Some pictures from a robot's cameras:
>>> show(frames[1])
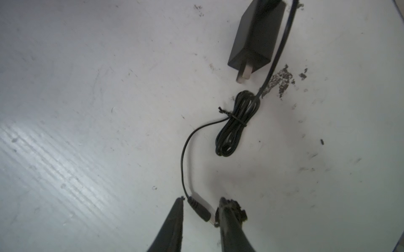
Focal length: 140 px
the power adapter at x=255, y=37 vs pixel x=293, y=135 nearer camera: the power adapter at x=255, y=37
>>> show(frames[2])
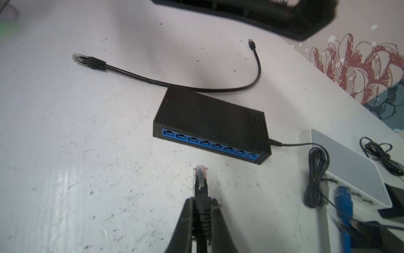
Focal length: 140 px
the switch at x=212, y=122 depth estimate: 0.17 m
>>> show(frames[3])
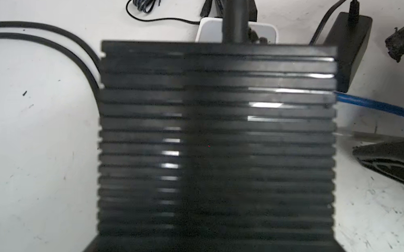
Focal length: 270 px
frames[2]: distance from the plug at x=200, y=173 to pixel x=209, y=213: 0.02 m
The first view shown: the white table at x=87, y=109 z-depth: 0.11 m
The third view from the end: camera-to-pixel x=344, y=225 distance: 0.18 m
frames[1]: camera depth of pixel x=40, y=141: 0.10 m
